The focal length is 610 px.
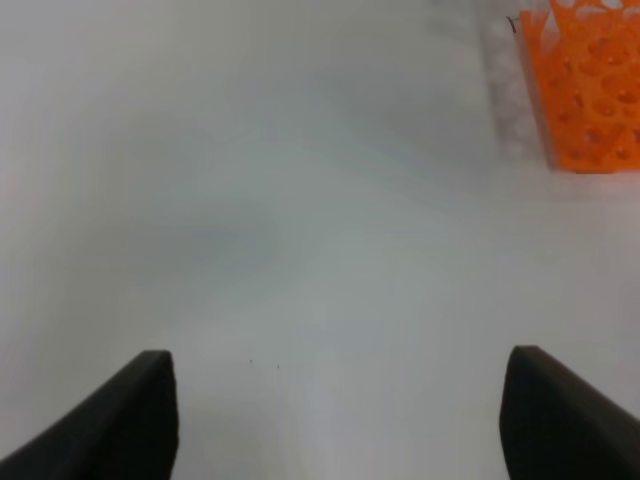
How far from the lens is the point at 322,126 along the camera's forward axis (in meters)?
0.41

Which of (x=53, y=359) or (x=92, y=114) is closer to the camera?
(x=53, y=359)

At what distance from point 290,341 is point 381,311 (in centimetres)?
5.3

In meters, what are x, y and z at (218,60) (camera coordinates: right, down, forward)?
(-0.072, -0.125, 0.435)

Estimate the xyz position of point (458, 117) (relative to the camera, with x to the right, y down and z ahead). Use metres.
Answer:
(0.094, -0.080, 0.412)

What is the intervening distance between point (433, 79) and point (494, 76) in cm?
4.4

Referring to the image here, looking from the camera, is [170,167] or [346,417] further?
[170,167]

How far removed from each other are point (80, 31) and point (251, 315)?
264mm

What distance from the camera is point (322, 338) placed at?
32.8 cm

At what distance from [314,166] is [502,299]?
0.460 feet

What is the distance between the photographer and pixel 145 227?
1.189ft

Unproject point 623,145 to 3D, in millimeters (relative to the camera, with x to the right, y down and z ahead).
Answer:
(182, -55, 368)

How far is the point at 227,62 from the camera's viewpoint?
434 mm

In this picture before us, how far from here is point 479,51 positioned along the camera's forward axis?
44.6cm

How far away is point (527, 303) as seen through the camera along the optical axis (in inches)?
13.43

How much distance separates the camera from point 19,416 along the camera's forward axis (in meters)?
0.30

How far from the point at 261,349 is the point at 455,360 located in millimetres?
103

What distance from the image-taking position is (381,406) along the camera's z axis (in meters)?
0.31

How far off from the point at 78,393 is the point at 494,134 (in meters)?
0.29

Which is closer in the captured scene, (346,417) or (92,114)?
(346,417)

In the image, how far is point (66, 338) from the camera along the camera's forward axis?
0.33m
